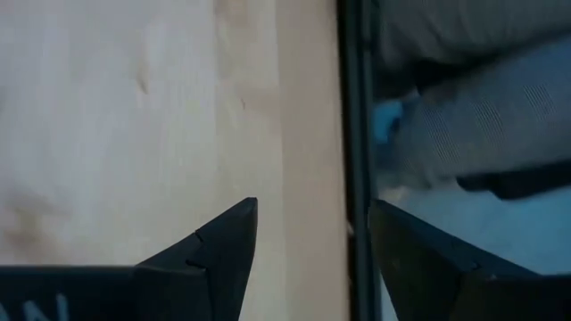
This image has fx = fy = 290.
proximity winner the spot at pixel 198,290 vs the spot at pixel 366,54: spot at pixel 198,290
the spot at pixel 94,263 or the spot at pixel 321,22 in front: spot at pixel 94,263
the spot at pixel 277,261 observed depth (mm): 217
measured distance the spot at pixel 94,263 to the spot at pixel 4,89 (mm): 128
